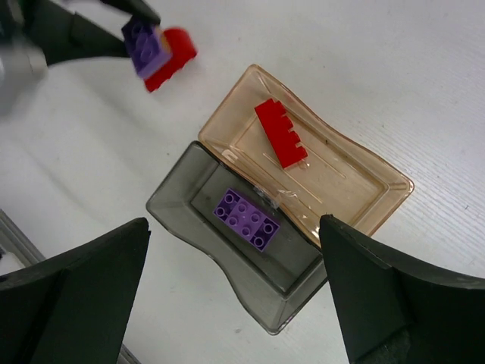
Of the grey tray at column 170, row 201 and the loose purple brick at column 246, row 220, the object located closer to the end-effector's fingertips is the loose purple brick.
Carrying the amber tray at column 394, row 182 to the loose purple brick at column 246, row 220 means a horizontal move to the left in the frame.
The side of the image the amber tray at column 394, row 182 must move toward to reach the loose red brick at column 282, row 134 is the left.
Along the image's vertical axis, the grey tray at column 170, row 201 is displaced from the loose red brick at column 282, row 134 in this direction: down.
